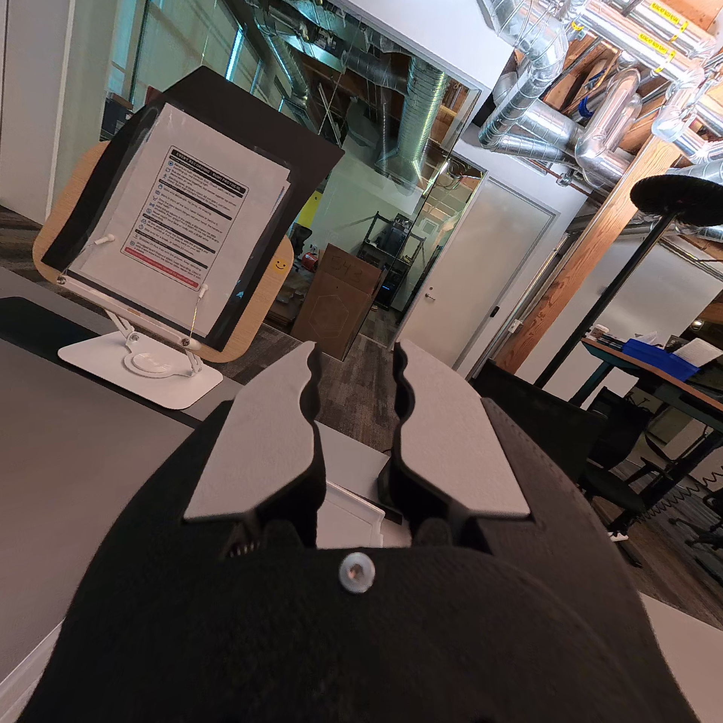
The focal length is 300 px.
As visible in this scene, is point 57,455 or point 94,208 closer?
point 57,455

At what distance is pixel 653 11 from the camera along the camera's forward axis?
1.84 meters

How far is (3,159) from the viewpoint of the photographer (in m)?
2.40

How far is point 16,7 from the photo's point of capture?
2.08 metres

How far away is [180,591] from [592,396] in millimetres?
5715

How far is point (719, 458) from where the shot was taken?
146.64 inches

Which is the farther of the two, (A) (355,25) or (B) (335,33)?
(B) (335,33)

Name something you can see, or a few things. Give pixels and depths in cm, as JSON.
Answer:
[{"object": "white document stand", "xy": [141, 363], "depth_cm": 55.9}]

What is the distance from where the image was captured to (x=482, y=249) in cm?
378.6

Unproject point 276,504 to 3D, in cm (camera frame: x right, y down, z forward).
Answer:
(-1.8, 3.1, 6.6)

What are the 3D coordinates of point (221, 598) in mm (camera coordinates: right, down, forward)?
(-22, 37, 47)

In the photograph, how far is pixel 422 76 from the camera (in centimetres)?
317.0

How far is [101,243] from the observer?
0.45 metres

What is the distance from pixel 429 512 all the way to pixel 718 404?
246.1cm

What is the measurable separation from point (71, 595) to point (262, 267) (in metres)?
0.42

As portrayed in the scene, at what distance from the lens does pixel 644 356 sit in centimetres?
176.6

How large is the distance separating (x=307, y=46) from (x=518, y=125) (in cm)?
264.7

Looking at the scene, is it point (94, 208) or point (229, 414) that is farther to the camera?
point (94, 208)
